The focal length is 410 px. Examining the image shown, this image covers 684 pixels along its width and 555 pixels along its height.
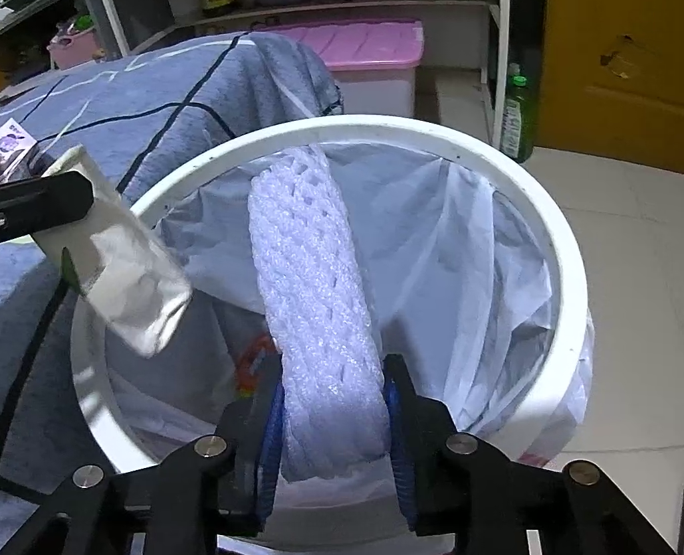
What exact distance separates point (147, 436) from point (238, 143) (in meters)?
0.186

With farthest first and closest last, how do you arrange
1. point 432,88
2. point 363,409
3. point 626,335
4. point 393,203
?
point 432,88, point 626,335, point 393,203, point 363,409

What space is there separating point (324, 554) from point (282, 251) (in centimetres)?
9.2

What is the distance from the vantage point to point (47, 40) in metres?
0.966

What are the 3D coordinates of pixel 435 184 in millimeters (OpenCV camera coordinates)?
(58, -57, 243)

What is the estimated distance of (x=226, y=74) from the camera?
14.03 inches

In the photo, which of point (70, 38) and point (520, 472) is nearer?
point (520, 472)

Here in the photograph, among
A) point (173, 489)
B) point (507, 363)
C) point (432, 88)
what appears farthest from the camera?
point (432, 88)

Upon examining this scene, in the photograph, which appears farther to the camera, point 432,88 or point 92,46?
point 432,88

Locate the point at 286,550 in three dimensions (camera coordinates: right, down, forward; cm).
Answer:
(-1.5, 7.9, 9.8)

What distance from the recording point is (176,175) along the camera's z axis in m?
0.236

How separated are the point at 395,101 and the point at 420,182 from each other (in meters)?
0.703

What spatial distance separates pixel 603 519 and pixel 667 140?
1294 mm

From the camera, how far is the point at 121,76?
0.407 metres

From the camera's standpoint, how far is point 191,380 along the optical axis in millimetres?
238

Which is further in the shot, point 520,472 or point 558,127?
point 558,127

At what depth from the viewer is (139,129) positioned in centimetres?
29.2

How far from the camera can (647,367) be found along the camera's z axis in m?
0.614

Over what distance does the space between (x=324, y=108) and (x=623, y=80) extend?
87.8 cm

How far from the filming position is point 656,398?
572 millimetres

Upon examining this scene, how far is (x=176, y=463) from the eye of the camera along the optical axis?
2.74 inches

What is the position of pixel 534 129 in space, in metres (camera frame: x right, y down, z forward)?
(0.525, -0.396, 0.971)

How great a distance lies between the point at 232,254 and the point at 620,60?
42.39 inches
